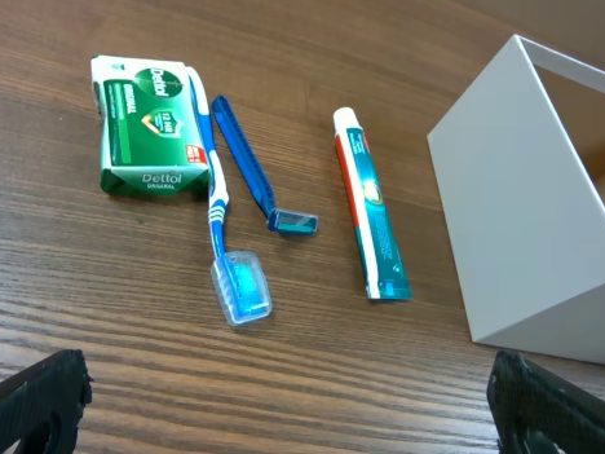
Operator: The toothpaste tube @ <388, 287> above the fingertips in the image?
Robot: Yes.
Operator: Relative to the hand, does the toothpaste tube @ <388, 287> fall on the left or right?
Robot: Right.
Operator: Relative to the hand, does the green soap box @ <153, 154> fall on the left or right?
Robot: Left.
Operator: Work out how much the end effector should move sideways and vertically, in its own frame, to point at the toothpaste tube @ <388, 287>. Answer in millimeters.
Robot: Right: 58 millimeters, down: 72 millimeters.
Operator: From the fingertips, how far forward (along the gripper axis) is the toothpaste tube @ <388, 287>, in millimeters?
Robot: 135 millimeters.
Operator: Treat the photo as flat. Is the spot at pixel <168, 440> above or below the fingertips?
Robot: In the photo, the spot at pixel <168, 440> is below the fingertips.
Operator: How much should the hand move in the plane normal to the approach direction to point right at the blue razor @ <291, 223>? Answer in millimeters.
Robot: Right: 1 millimeter, down: 37 millimeters.
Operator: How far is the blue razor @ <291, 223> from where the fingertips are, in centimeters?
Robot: 15.6 centimeters.
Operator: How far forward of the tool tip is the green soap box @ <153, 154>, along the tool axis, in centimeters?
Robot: 14.0 centimeters.
